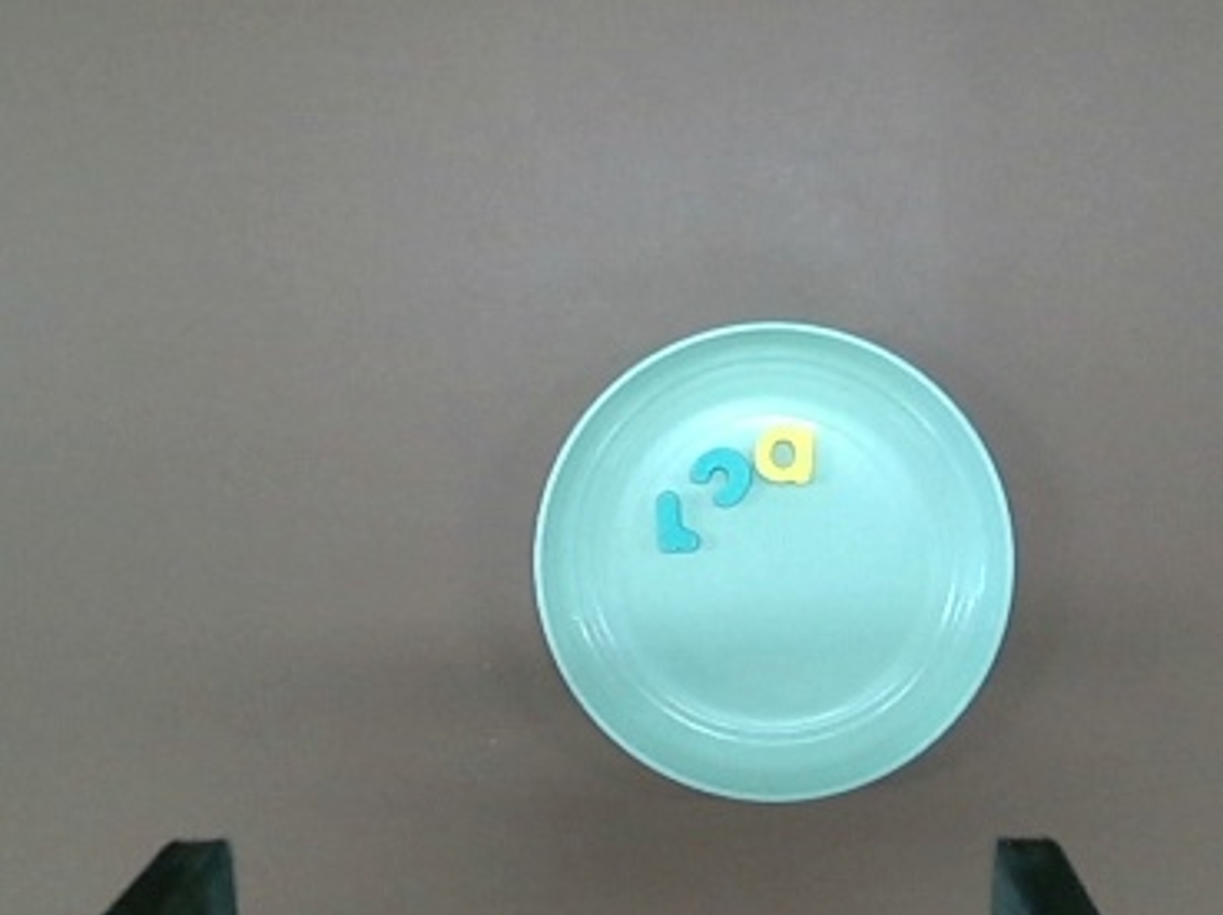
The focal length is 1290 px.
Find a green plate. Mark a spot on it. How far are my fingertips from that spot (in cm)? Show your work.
Where the fingertips would meet: at (619, 868), depth ≈ 16.4 cm
Green plate: at (773, 532), depth ≈ 54.9 cm
Ahead = object depth − fingertip depth = 54.9 − 16.4 = 38.5 cm
Right of the fingertips ≈ 4.2 cm
Down from the fingertips ≈ 0.2 cm
Straight-line distance = √(ahead² + right² + down²) = √(38.5² + 4.2² + 0.2²) = 38.7 cm
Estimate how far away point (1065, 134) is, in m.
0.554
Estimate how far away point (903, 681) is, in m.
0.540
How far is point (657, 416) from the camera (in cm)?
54.7
